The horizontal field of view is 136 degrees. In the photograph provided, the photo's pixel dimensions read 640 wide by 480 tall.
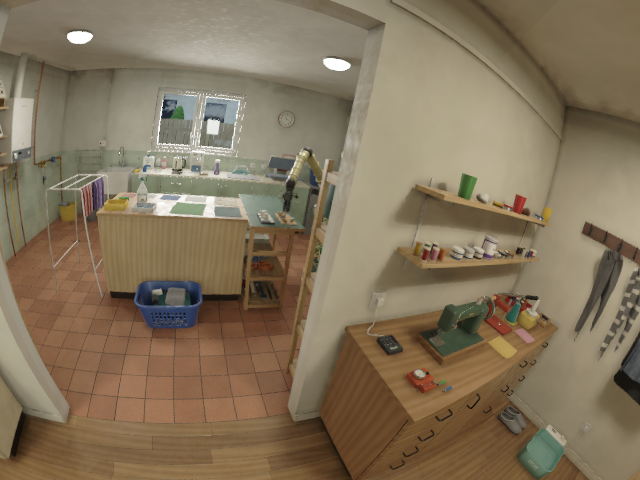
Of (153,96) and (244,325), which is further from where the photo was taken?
(153,96)

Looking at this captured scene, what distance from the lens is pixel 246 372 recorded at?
1755 millimetres

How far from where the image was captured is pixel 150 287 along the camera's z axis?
6.700 feet

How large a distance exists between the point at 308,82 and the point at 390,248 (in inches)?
141.07

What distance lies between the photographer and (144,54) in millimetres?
2351

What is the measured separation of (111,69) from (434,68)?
4753 mm

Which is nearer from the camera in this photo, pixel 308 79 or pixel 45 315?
pixel 45 315

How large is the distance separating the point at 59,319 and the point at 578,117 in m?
4.621

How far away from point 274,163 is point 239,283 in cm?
244.3

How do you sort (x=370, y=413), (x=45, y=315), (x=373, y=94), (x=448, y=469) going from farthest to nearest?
(x=45, y=315), (x=448, y=469), (x=370, y=413), (x=373, y=94)

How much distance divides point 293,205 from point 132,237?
2.769 metres

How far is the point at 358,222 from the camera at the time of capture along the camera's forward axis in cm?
102.4

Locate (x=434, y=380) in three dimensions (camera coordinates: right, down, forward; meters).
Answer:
(0.477, 0.585, 0.952)

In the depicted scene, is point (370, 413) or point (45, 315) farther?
point (45, 315)

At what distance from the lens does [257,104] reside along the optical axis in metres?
4.047

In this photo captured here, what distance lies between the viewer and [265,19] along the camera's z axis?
1.548 meters

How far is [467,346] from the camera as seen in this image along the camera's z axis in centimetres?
112.0

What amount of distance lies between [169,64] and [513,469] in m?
5.862

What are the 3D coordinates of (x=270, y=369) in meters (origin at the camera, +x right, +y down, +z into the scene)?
(-0.370, 0.967, 1.838)

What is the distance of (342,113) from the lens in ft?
15.235

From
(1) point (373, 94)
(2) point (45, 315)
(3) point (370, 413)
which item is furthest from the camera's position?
(2) point (45, 315)

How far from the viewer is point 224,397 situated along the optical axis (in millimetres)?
1501

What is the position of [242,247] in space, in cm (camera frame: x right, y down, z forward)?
(-69.1, 6.7, 234.3)
